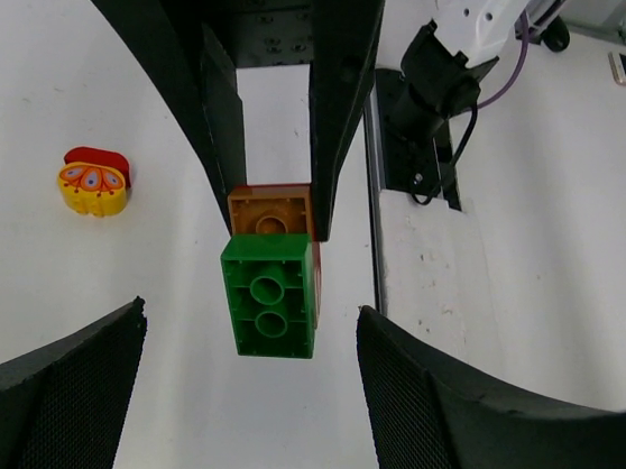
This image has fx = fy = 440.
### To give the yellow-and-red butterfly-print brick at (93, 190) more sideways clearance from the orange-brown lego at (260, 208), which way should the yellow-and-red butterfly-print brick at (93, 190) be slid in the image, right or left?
left

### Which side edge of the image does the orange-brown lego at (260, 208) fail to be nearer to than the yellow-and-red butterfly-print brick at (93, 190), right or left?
left

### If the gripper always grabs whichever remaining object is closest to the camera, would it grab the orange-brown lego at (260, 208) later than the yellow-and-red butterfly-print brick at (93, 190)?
no

